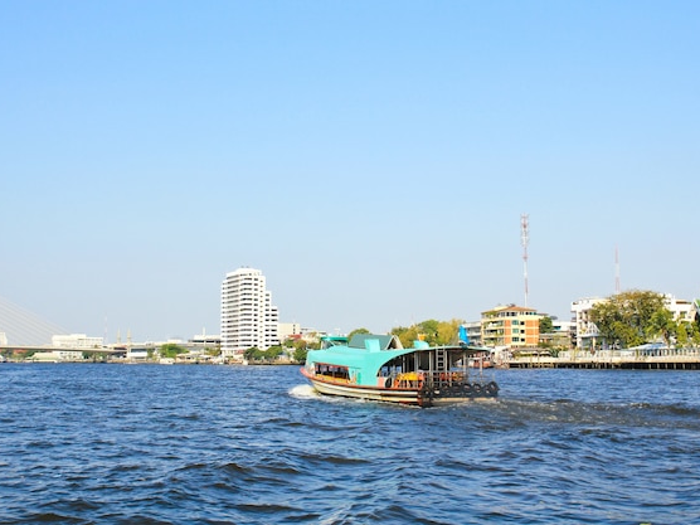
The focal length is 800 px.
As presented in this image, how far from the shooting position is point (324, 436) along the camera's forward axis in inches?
1329

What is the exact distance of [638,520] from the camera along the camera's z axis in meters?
18.0

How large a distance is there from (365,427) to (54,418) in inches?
692

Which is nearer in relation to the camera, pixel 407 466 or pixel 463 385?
pixel 407 466

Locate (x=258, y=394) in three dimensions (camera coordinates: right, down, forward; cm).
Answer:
(-744, 1078, 6503)

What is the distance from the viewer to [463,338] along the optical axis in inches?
1854

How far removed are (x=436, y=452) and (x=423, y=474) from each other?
14.0 ft

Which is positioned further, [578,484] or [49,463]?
[49,463]

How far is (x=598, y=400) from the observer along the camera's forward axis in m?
51.3

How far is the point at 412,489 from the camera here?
2204 cm

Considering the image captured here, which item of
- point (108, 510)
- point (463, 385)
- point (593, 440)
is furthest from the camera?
point (463, 385)

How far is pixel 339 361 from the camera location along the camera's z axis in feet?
184

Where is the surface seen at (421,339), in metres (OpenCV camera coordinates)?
(5.11, 5.54, 57.57)

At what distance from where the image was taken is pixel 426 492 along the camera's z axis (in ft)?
70.7

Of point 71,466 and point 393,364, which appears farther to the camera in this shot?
point 393,364

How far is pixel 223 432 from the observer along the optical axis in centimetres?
3559

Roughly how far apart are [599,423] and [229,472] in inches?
743

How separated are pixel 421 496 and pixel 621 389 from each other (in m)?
50.2

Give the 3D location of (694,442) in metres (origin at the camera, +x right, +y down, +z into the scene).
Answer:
(12.99, 6.80, 30.32)

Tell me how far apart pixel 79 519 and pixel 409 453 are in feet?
42.0

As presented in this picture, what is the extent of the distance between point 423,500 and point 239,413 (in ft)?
87.4

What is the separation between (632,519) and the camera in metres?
18.2

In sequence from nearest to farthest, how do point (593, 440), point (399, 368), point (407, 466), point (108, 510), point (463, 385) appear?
1. point (108, 510)
2. point (407, 466)
3. point (593, 440)
4. point (463, 385)
5. point (399, 368)
